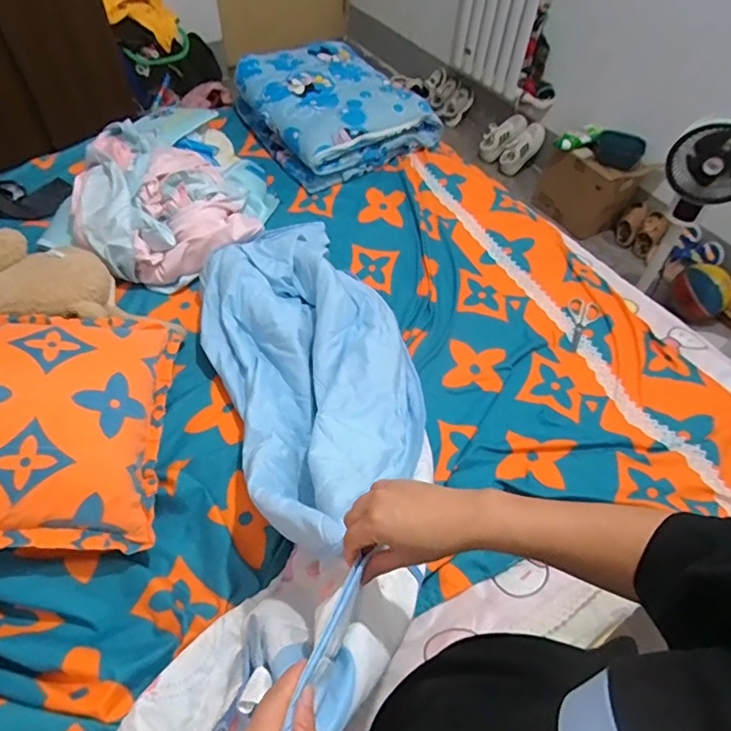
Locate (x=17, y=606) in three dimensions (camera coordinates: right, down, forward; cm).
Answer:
(-55.7, 38.6, 82.1)

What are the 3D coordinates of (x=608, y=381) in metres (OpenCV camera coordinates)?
(0.556, 0.036, 1.172)

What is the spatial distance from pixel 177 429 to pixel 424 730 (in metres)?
0.80

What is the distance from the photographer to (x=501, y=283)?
1.32 m

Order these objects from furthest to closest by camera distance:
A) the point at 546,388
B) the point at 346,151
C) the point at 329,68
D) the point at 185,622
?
the point at 329,68 > the point at 346,151 > the point at 546,388 > the point at 185,622

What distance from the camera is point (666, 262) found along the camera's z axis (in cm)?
215.7

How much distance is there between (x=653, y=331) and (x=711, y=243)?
1.19 metres

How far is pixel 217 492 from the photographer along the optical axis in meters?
0.95

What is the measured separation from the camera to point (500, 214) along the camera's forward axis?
1457 mm

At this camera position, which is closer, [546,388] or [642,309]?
[546,388]

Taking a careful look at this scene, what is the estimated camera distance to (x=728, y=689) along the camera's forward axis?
0.816 ft

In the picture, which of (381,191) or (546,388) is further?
(381,191)

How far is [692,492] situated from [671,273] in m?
1.49

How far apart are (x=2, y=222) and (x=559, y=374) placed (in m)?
1.48

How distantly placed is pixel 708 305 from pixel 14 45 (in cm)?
277.3

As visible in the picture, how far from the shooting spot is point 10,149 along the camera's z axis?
2102mm

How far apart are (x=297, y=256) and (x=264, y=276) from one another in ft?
0.30

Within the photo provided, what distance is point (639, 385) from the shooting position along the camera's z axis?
1.17m

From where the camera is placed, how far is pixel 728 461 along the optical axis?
104.9 centimetres

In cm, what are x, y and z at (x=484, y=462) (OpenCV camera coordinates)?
(23.3, 19.1, 100.6)

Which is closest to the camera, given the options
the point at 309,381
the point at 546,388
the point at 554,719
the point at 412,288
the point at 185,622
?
the point at 554,719

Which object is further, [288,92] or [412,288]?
[288,92]

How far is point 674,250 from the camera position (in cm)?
215.0
